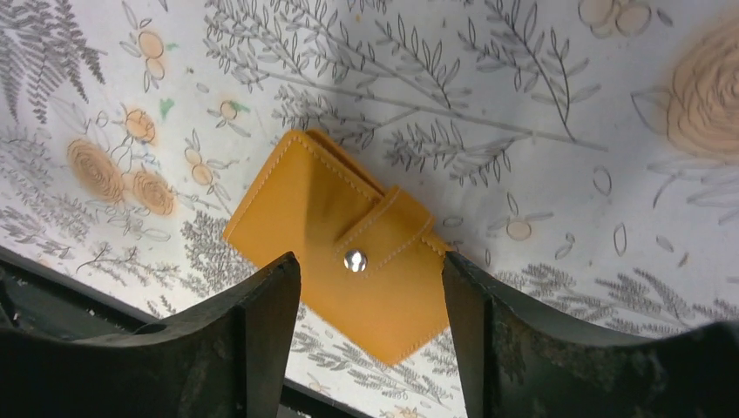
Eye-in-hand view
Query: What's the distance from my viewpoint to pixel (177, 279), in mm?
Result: 241
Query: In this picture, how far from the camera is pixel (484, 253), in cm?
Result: 15.7
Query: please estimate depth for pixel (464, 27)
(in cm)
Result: 11.9
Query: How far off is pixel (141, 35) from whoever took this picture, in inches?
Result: 6.3
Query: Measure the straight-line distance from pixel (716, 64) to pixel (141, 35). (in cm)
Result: 20.6
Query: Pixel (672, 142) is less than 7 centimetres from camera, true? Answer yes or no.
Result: no
